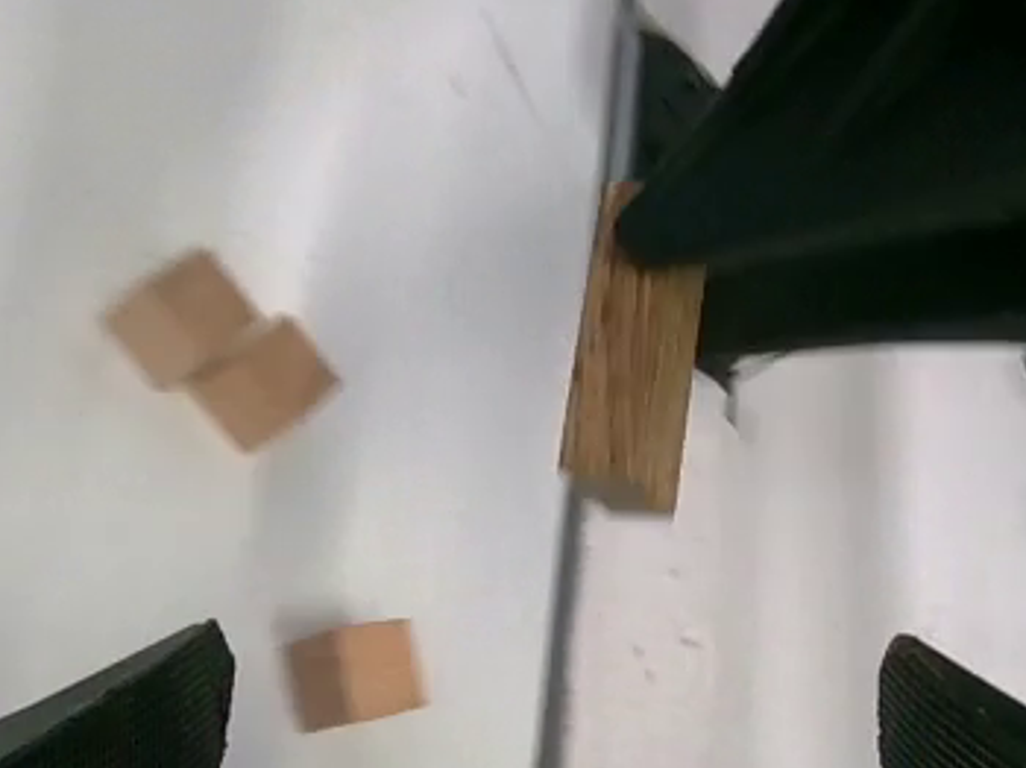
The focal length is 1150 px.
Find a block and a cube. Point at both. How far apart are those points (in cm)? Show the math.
Block: pixel (353, 672), depth ≈ 35.6 cm
Cube: pixel (262, 391), depth ≈ 36.0 cm
Offset across the image ≈ 9.3 cm
Depth offset = 36.0 - 35.6 = 0.4 cm
Distance = √(offset across the image² + depth offset²) = √(9.3² + 0.4²) = 9.3 cm
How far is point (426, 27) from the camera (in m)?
0.51
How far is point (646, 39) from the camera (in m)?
0.63
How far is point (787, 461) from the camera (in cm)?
65.8
